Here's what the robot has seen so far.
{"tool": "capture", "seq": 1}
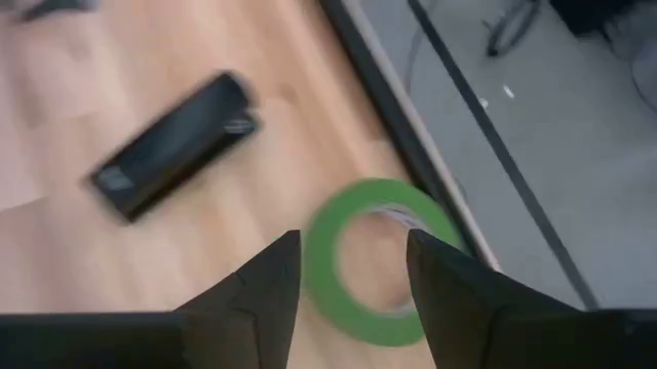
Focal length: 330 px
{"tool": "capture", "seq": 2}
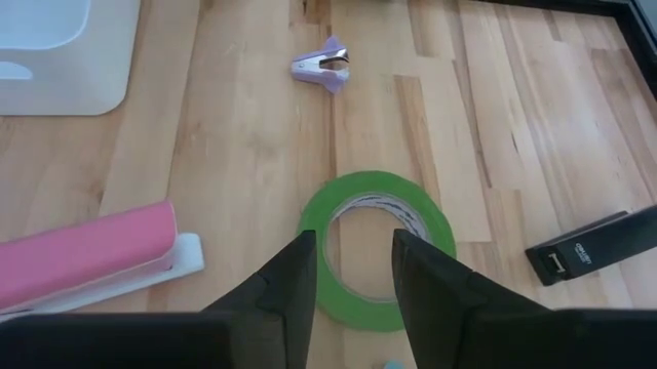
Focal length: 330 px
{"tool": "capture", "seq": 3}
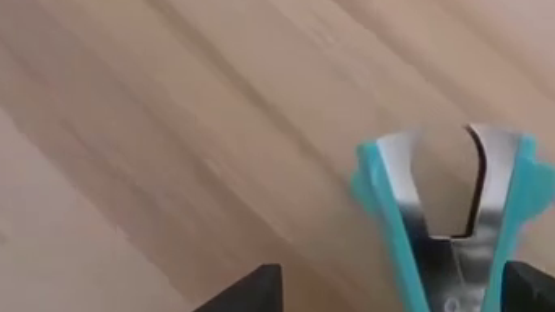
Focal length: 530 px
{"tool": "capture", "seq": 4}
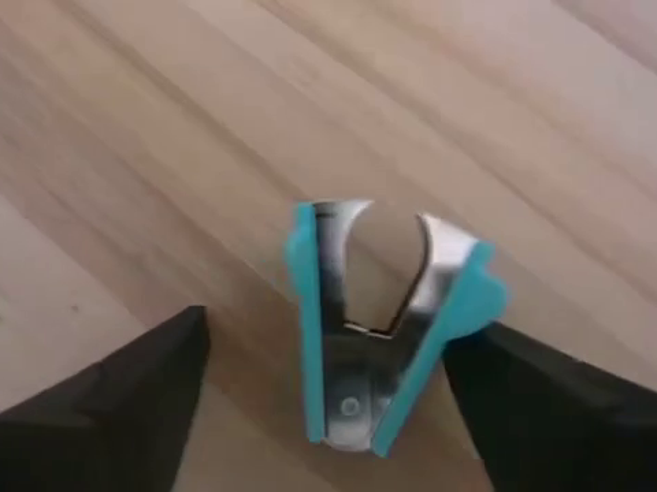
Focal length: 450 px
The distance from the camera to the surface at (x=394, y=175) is 4.7 in.
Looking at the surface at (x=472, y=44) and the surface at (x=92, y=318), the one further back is the surface at (x=472, y=44).
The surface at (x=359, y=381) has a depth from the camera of 3.3 in.
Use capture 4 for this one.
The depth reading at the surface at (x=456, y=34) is 5.1 in.
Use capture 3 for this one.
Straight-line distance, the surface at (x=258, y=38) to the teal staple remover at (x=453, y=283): 3.5 in.
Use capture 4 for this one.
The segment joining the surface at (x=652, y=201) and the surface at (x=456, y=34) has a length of 2.7 in.
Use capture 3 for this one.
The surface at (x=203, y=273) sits 5.6 in from the camera.
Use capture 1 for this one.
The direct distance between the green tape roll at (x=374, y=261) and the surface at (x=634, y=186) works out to 84.9 in.
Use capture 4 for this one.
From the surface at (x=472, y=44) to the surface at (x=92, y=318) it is 4.9 in.
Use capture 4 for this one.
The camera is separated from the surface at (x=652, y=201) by 5.0 in.
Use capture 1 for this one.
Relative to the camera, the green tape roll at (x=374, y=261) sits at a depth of 10.3 in.
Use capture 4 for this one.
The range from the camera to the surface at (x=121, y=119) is 4.4 in.
